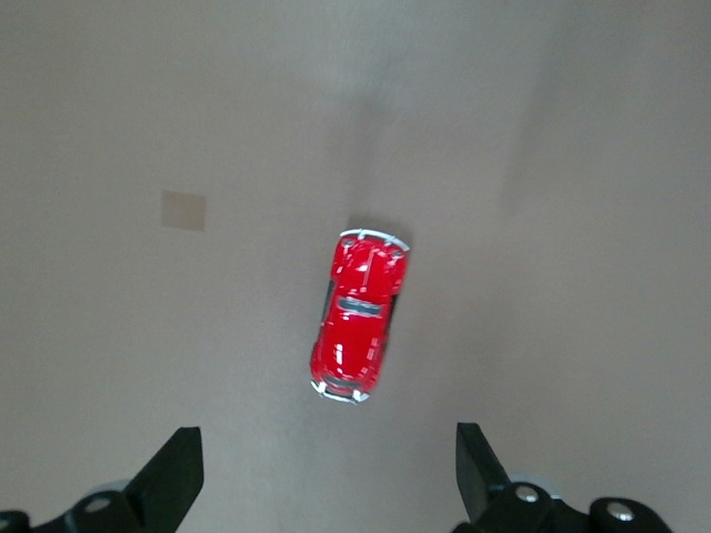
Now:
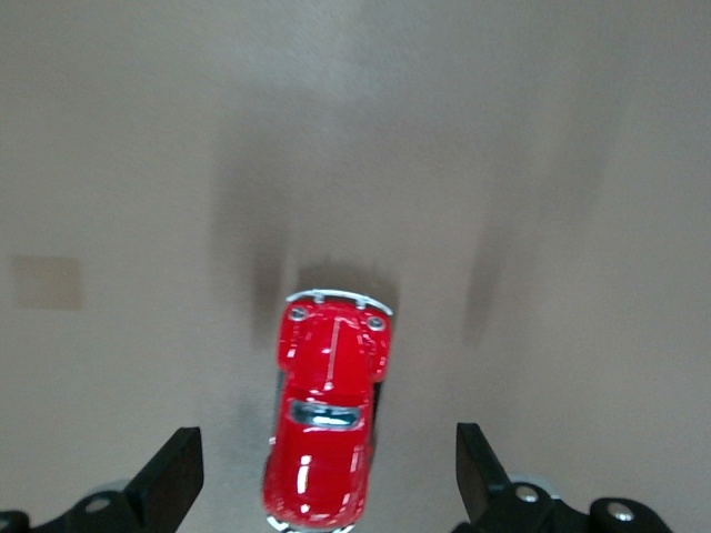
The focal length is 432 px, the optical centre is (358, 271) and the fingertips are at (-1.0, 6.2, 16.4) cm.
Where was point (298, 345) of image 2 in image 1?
[345, 265]
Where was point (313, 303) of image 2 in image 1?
[357, 239]
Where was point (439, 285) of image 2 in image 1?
[443, 235]
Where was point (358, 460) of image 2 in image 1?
[375, 345]
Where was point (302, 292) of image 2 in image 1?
[351, 230]
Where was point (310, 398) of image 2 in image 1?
[350, 296]
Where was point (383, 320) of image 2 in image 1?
[402, 253]
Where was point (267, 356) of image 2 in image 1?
[322, 274]
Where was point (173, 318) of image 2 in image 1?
[264, 242]
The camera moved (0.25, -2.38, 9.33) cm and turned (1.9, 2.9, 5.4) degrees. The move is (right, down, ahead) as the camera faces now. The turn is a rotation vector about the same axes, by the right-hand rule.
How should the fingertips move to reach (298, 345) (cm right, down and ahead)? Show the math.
Same point in image 1: (345, 265)
Lens distortion: small
Corrected for the turn = (345, 265) rotated by (-1.9, -2.9, -5.4) degrees = (323, 282)
Shift in y = 282 - 345 = -63 px
Pixels from centre = 282 - 271 = 11 px
Depth = (focal length * move down - pixels from centre * move ahead) / shift = (432 * (-2.38) - 11 * 9.33) / (-63) = (-1028.16 - 102.63) / (-63) = -1130.79 / (-63) = 17.9 cm
Right of the camera = (x - centre x) * depth / focal length = (298 - 358) * 17.9 / 432 = -2.5 cm
Down from the camera = (y - centre y) * depth / focal length = (345 - 271) * 17.9 / 432 = 3.1 cm
From the fingertips = (right, down, depth) - fingertips = (-2.5, 3.1, 17.9) - (-1.0, 6.2, 16.4) = (-1.5, -3.1, 1.5) cm
Would the fingertips close on that exact spot? no
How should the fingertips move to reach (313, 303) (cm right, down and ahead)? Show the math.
Same point in image 1: (357, 239)
Lens distortion: small
Corrected for the turn = (357, 239) rotated by (-1.9, -2.9, -5.4) degrees = (333, 255)
Shift in y = 255 - 303 = -48 px
Pixels from centre = 255 - 271 = -16 px
Depth = (focal length * move down - pixels from centre * move ahead) / shift = (432 * (-2.38) - (-16) * 9.33) / (-48) = (-1028.16 - (-149.28)) / (-48) = -878.88 / (-48) = 18.3 cm
Right of the camera = (x - centre x) * depth / focal length = (313 - 358) * 18.3 / 432 = -1.9 cm
Down from the camera = (y - centre y) * depth / focal length = (303 - 271) * 18.3 / 432 = 1.4 cm
From the fingertips = (right, down, depth) - fingertips = (-1.9, 1.4, 18.3) - (-1.0, 6.2, 16.4) = (-0.9, -4.8, 1.9) cm
Would the fingertips close on that exact spot? no
